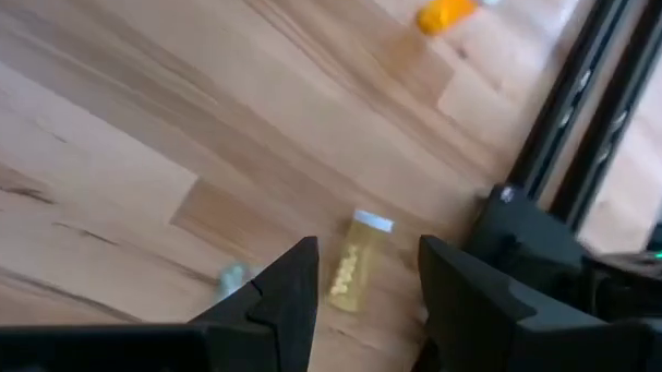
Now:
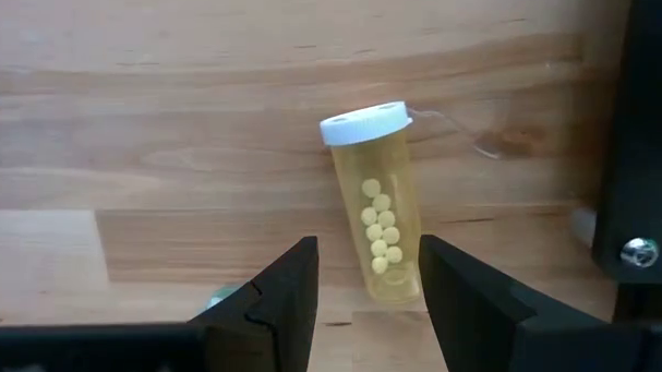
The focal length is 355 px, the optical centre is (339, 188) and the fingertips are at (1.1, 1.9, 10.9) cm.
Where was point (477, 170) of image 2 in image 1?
[395, 268]
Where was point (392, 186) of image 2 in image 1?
[361, 254]
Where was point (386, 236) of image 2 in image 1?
[344, 277]
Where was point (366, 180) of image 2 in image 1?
[353, 245]
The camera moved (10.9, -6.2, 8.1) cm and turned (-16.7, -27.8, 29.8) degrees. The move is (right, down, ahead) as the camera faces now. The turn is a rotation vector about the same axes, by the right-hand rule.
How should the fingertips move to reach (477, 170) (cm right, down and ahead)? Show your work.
Same point in image 1: (395, 268)
Lens distortion: small
Corrected for the turn = (395, 268) rotated by (16.7, 27.8, -29.8) degrees = (609, 73)
Shift in x = 609 - 477 = 132 px
Pixels from centre = 609 - 339 = 270 px
Depth = (focal length · move right - pixels from centre · move ahead) / shift = (355 · 10.9 - 270 · 8.1) / 132 = (3869.5 - 2187) / 132 = 1682.5 / 132 = 12.7 cm
Right of the camera = (x - centre x) · depth / focal length = (477 - 339) · 12.7 / 355 = 4.9 cm
Down from the camera = (y - centre y) · depth / focal length = (170 - 188) · 12.7 / 355 = -0.6 cm
From the fingertips = (right, down, depth) - fingertips = (4.9, -0.6, 12.7) - (1.1, 1.9, 10.9) = (3.8, -2.5, 1.8) cm
Between the fingers? no
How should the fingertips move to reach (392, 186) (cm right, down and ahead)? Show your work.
Same point in image 1: (361, 254)
Lens distortion: small
Corrected for the turn = (361, 254) rotated by (16.7, 27.8, -29.8) degrees = (555, 81)
Shift in x = 555 - 392 = 163 px
Pixels from centre = 555 - 339 = 216 px
Depth = (focal length · move right - pixels from centre · move ahead) / shift = (355 · 10.9 - 216 · 8.1) / 163 = (3869.5 - 1749.6) / 163 = 2119.9 / 163 = 13.0 cm
Right of the camera = (x - centre x) · depth / focal length = (392 - 339) · 13.0 / 355 = 1.9 cm
Down from the camera = (y - centre y) · depth / focal length = (186 - 188) · 13.0 / 355 = -0.1 cm
From the fingertips = (right, down, depth) - fingertips = (1.9, -0.1, 13.0) - (1.1, 1.9, 10.9) = (0.8, -2.0, 2.1) cm
Between the fingers? no
